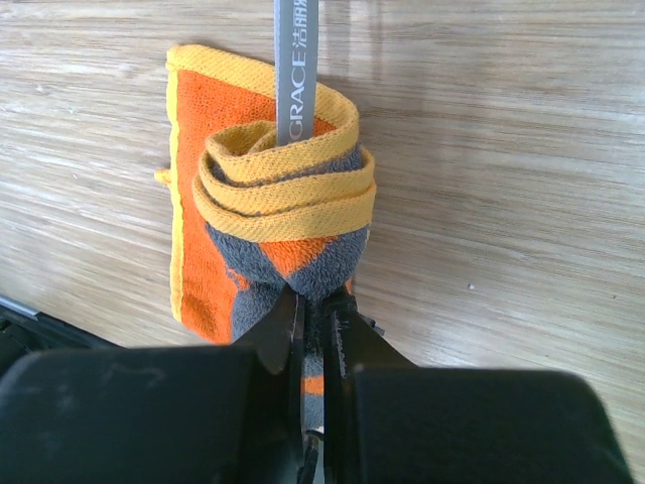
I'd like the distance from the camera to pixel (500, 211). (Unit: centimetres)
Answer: 13.1cm or so.
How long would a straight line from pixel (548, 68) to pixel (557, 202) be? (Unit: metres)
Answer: They're about 0.040m apart.
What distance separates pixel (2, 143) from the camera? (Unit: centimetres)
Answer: Roughly 24.1cm from the viewpoint.
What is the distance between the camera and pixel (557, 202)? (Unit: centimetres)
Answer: About 12.2cm from the camera.
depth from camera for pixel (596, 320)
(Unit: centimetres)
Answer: Roughly 13.6cm.
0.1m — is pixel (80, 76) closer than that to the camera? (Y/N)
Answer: N.
